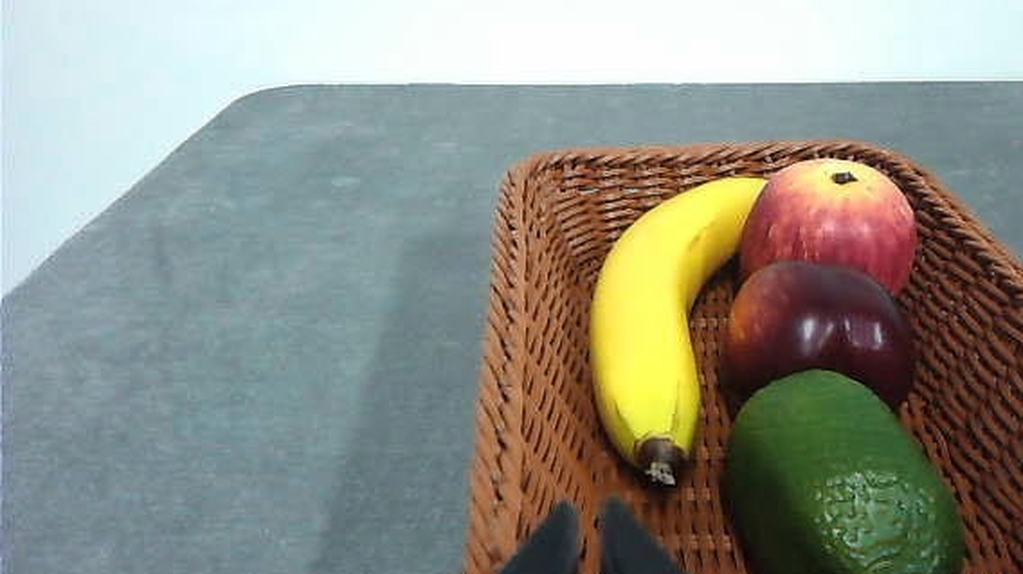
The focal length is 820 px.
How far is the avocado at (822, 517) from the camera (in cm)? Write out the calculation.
Actual span ≈ 5.8 cm
Opposite edges: (747, 555), (931, 464)
Span in the image = sqrt((931 - 747)^2 + (555 - 464)^2) = 205 px
Depth = focal length * actual span / span in the image = 820 * 5.8 / 205 = 23.2 cm
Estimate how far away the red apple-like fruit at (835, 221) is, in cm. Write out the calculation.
Actual span ≈ 6.3 cm
Opposite edges: (752, 212), (914, 231)
Span in the image = sqrt((914 - 752)^2 + (231 - 212)^2) = 163 px
Depth = focal length * actual span / span in the image = 820 * 6.3 / 163 = 31.7 cm
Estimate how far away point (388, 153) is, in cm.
56.1
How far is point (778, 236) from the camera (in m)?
0.32
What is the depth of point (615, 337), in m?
0.29
